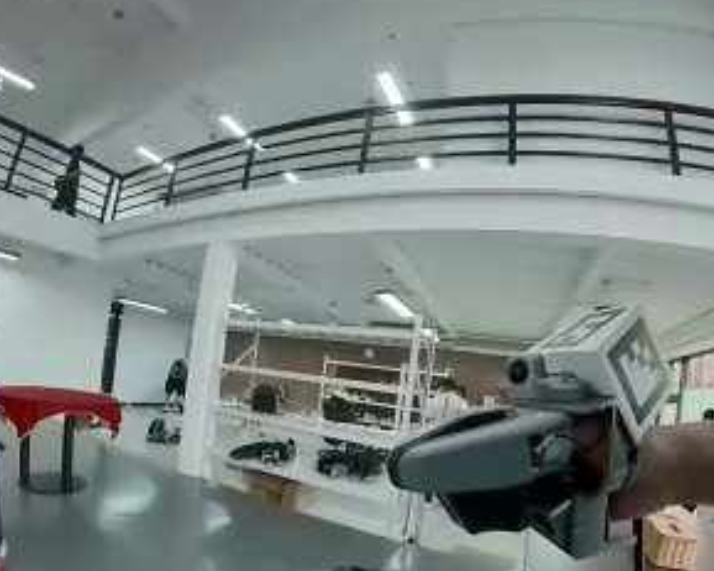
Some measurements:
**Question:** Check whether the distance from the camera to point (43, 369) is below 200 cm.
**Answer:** no

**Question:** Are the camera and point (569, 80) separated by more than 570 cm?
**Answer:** no

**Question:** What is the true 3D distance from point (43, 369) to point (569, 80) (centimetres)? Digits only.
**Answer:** 745.7

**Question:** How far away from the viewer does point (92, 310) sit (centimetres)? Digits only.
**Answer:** 568.4

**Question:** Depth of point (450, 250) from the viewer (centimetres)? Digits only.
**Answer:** 381.3

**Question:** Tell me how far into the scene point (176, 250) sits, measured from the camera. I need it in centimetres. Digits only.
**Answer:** 415.3

